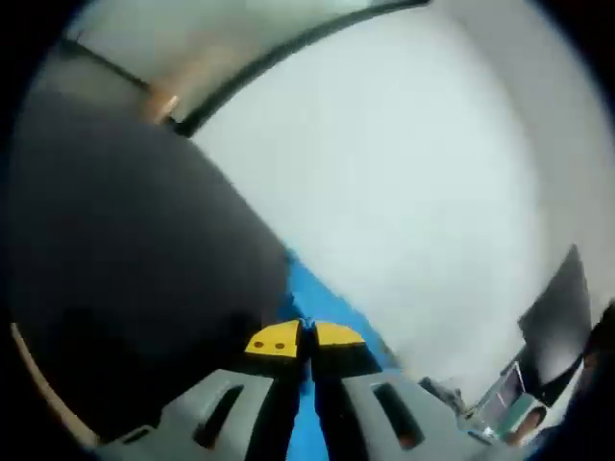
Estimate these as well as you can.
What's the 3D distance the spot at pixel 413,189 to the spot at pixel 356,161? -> 26.1 cm
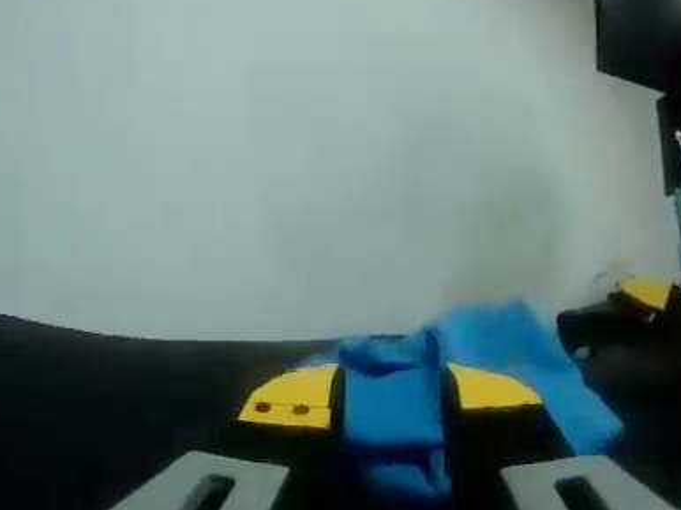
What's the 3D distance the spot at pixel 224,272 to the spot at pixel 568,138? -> 129.7 cm
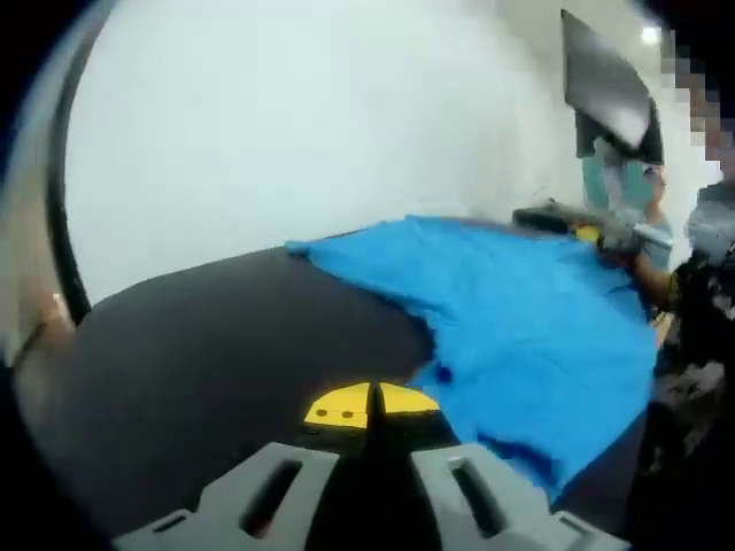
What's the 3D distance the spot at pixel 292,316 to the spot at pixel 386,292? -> 11.2 cm
